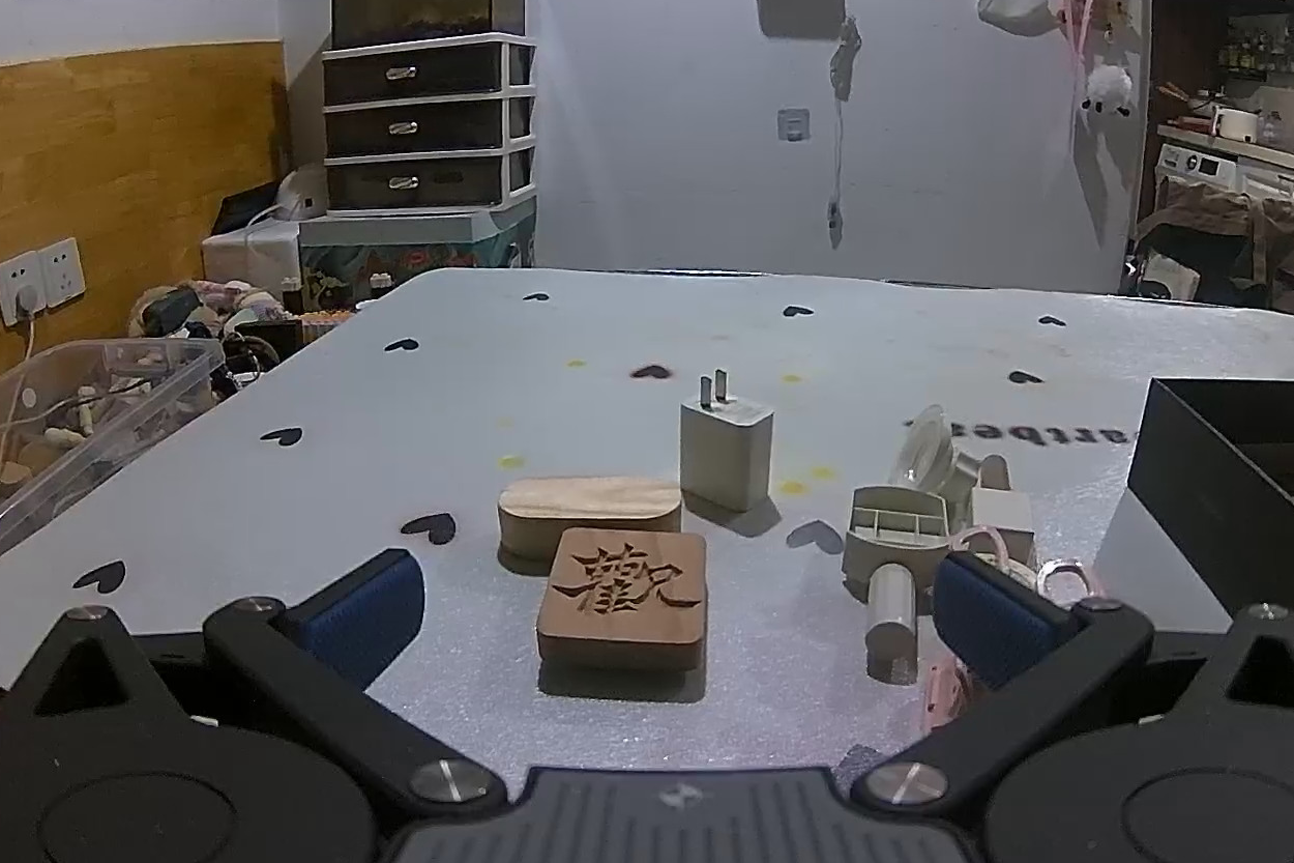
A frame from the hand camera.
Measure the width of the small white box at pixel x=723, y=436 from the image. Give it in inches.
I'd estimate 1.9 in.
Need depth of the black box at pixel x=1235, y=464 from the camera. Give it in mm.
Its depth is about 290 mm.
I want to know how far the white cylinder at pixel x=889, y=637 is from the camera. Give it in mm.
281 mm from the camera.
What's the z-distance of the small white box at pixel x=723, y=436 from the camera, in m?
Around 0.379 m.
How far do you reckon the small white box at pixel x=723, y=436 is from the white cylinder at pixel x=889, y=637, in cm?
Roughly 13.6 cm.
